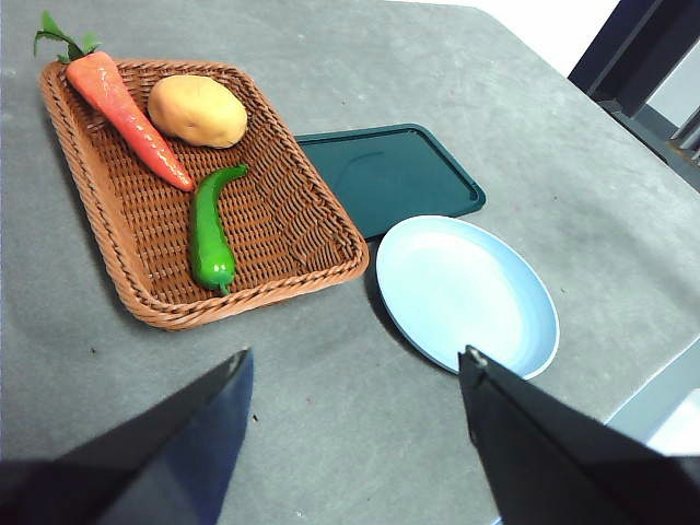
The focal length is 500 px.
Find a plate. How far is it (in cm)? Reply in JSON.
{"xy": [457, 289], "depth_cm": 52.4}
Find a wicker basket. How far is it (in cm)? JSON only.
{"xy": [298, 245], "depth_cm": 45.8}
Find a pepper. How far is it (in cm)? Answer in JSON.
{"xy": [212, 259], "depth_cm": 38.4}
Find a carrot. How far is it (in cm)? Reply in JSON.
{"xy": [93, 76], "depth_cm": 42.0}
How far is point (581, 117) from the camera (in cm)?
94.2
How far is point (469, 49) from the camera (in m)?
0.964
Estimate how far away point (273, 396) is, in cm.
37.7
